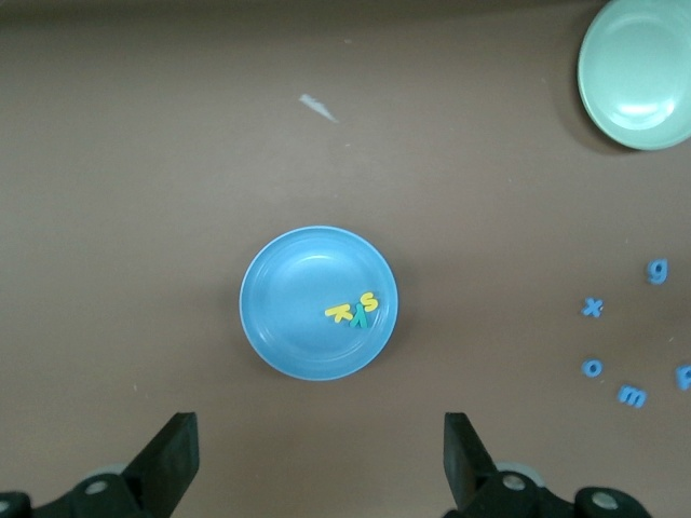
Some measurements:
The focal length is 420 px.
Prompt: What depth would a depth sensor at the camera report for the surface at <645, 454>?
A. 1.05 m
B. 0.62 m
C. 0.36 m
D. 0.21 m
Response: B

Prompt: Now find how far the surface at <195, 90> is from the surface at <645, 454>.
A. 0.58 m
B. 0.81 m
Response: B

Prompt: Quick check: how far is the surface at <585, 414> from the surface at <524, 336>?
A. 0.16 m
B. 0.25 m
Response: A

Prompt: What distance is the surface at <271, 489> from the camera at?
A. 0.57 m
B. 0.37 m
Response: A

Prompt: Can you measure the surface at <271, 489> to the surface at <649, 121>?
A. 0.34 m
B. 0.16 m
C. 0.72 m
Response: C

